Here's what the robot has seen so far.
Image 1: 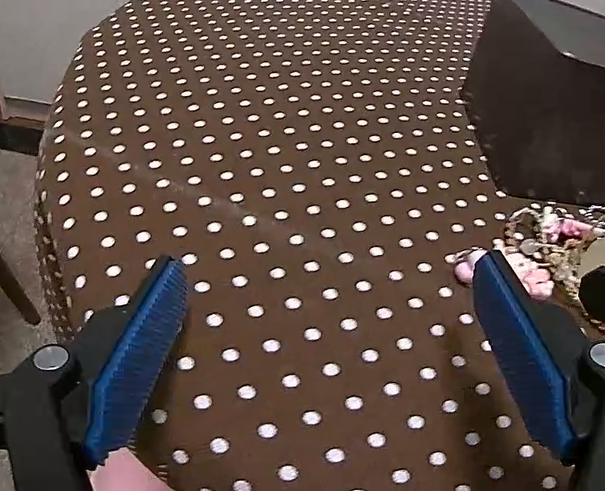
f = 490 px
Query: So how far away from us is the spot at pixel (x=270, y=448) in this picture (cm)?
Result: Close to 11.1 cm.
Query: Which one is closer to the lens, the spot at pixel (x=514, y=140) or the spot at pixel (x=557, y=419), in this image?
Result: The spot at pixel (x=557, y=419) is nearer the lens.
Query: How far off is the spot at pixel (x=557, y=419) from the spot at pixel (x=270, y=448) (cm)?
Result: About 6.6 cm apart.
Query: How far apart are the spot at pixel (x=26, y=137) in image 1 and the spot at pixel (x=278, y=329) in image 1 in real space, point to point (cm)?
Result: It comes to 133.2 cm.
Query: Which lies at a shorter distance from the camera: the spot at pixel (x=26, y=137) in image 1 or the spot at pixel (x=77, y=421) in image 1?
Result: The spot at pixel (x=77, y=421) in image 1, it seems.
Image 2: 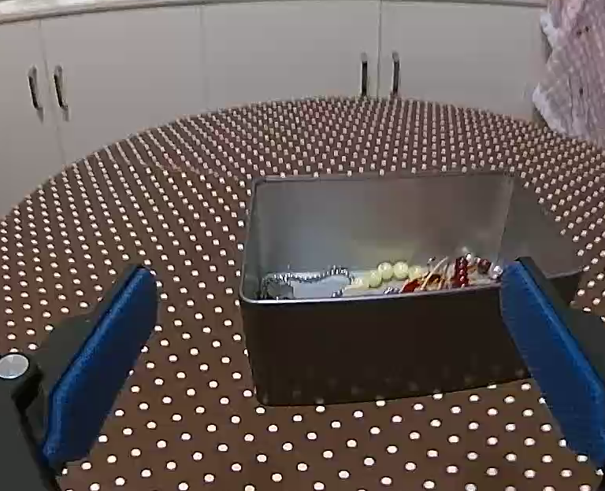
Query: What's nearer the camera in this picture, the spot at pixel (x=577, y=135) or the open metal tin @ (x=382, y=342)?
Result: Going with the open metal tin @ (x=382, y=342).
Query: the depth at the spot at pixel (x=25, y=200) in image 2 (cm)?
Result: 35.0 cm.
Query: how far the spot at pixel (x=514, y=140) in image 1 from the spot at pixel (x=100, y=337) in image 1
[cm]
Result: I get 16.8 cm.
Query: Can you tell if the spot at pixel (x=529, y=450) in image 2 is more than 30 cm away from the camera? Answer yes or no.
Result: No
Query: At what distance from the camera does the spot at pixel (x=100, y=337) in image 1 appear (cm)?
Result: The depth is 8.9 cm.
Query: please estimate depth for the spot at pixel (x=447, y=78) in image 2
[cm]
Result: Somewhere near 100.2 cm.
